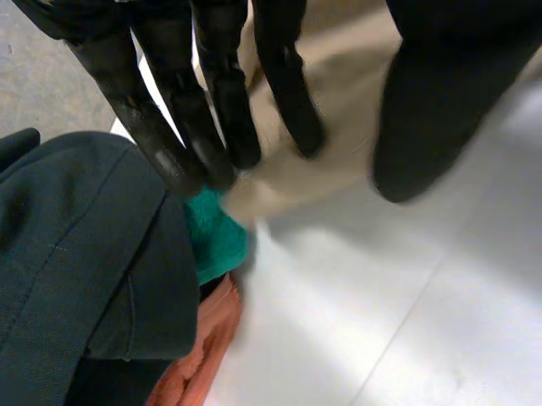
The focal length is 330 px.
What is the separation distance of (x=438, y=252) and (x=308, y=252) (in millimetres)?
70

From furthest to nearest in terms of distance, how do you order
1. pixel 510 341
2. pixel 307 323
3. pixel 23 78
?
pixel 23 78 → pixel 307 323 → pixel 510 341

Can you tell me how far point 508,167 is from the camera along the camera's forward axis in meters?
0.148

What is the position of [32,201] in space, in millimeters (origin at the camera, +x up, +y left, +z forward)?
(2, 114, 157)

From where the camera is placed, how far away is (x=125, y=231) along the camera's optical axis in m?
0.161

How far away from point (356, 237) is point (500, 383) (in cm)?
8.5

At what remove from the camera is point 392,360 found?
15.2 cm

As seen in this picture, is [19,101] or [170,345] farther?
[19,101]

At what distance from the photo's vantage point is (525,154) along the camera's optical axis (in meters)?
0.146

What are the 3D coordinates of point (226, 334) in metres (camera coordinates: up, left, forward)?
(-0.080, 0.028, 0.207)

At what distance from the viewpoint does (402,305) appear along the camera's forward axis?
0.156 meters

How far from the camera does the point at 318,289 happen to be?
0.183 m

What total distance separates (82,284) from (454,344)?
0.530 ft

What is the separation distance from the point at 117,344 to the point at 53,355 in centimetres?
2.3

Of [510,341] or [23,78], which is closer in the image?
[510,341]

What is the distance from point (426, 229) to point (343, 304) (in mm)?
56

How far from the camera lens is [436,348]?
14.4 cm

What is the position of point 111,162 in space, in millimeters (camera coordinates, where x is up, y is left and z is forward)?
(24, 91, 187)

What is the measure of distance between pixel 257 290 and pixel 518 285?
13.2cm

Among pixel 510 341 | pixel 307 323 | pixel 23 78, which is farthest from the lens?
pixel 23 78

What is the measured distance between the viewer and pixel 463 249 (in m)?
0.149

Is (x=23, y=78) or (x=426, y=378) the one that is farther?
(x=23, y=78)

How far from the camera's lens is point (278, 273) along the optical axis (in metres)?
0.201
